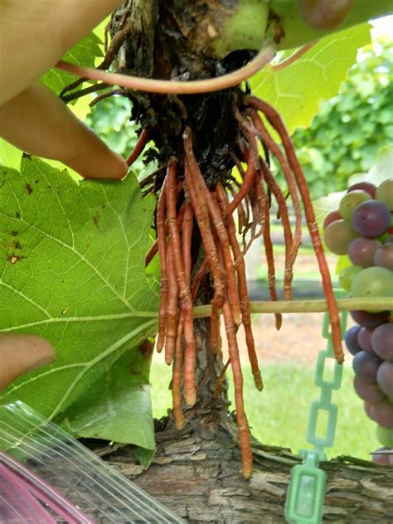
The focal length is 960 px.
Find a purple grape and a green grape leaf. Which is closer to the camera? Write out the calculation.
Purple grape: at (370, 317), depth ≈ 36.4 cm
Green grape leaf: at (310, 76), depth ≈ 41.6 cm
Compare the depths: 36.4 < 41.6
Closer to the camera: purple grape
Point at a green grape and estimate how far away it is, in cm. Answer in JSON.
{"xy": [339, 236], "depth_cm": 37.6}
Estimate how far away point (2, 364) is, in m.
0.284
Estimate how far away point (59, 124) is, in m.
0.302
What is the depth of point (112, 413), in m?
0.340
